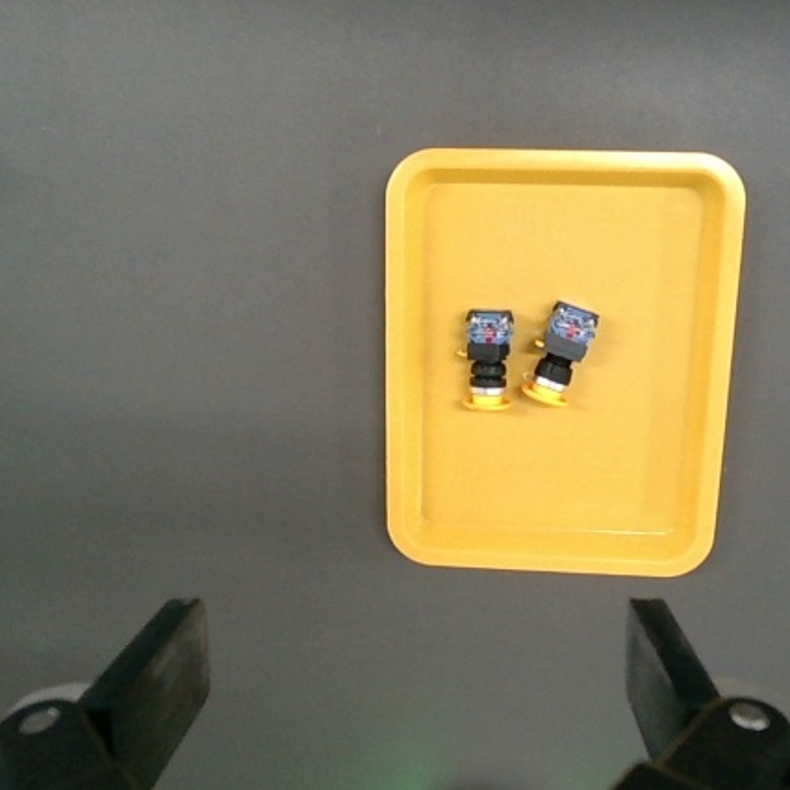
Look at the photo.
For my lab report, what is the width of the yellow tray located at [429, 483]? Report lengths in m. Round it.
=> It's about 0.27 m across.
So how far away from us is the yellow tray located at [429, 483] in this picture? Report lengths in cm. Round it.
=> Close to 61 cm.
